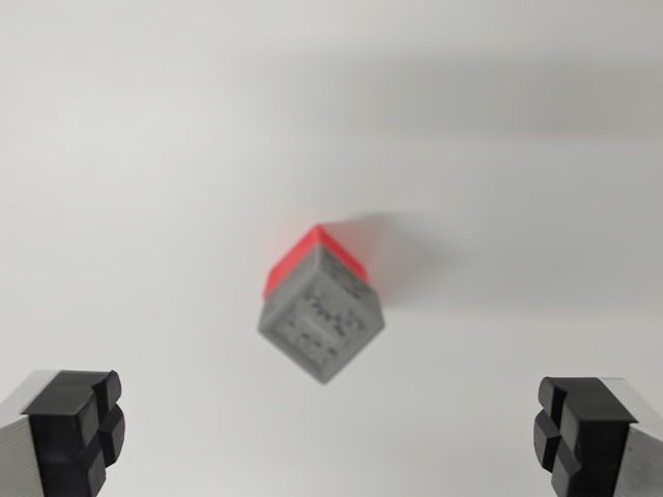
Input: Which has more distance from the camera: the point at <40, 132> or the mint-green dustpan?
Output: Not in frame.
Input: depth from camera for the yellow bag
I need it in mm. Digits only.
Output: No yellow bag in this image.
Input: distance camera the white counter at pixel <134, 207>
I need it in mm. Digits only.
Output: 388
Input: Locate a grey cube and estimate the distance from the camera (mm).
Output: <321, 326>, 306 millimetres
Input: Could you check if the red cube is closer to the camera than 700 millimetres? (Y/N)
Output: Y.
